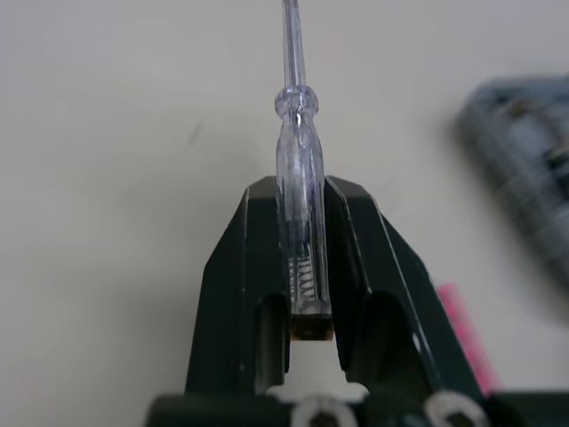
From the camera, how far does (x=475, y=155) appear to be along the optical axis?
0.170 meters

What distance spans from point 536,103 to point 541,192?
59 millimetres

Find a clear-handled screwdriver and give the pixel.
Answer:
(298, 170)

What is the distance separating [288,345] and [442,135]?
0.148 m

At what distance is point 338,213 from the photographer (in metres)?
0.073

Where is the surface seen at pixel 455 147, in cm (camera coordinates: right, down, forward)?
(8.4, -3.2, 17.1)

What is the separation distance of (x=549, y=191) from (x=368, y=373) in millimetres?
139

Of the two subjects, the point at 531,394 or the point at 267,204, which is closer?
the point at 531,394

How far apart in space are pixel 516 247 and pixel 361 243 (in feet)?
0.366

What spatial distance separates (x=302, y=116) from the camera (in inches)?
3.78

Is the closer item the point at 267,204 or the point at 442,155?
the point at 267,204

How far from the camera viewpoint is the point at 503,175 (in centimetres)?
16.2

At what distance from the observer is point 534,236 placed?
14.7cm

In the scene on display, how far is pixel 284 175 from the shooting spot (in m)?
0.086

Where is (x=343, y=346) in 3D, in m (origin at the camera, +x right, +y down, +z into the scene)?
(0.011, 0.026, 0.068)

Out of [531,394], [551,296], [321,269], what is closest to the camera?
[531,394]

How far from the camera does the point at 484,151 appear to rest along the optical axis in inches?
6.72

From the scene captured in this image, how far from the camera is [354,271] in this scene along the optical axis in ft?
0.201
